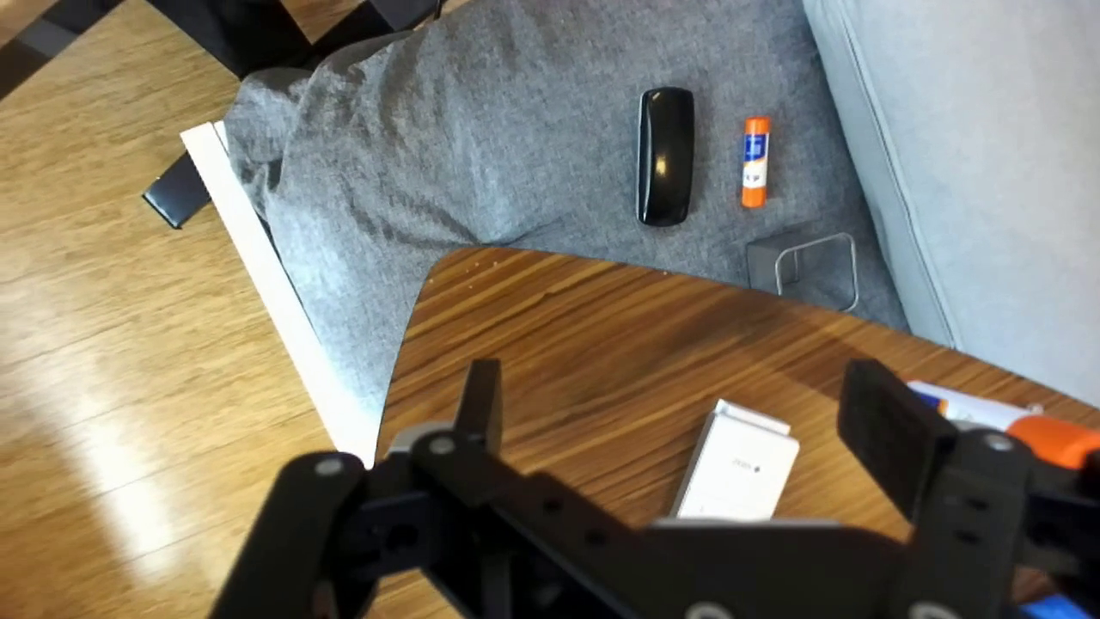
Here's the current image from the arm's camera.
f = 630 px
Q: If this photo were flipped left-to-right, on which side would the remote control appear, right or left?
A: left
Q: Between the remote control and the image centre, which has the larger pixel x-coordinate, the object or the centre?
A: the object
